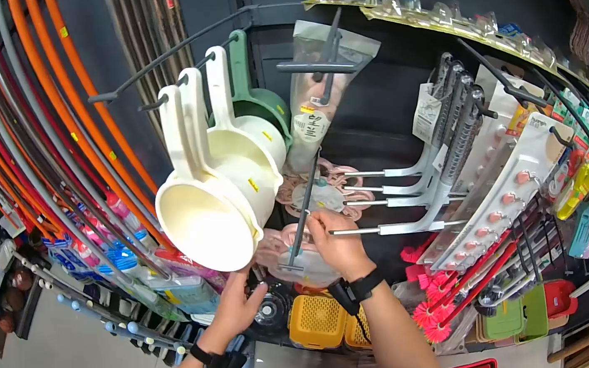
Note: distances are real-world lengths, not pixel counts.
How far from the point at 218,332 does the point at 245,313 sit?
6.1cm

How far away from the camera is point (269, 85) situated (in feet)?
1.774

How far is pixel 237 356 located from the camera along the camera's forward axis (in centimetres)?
38.0

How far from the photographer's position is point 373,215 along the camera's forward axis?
96.3 cm

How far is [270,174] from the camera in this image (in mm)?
395

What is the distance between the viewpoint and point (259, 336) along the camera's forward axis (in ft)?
3.552

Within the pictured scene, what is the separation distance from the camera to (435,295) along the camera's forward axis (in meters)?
0.728

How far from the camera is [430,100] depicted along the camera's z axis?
0.271m

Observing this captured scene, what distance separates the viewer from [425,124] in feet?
0.971

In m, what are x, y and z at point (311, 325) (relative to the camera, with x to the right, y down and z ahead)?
(0.081, 0.634, 1.022)

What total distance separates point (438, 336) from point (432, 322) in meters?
0.056

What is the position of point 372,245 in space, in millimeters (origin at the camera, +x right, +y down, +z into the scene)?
(354, 275, 1098)

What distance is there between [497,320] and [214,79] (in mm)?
1423

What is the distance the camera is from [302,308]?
104.6 cm

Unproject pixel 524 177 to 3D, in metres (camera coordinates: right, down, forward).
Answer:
(0.299, -0.013, 0.231)

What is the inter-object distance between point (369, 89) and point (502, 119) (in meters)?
0.313
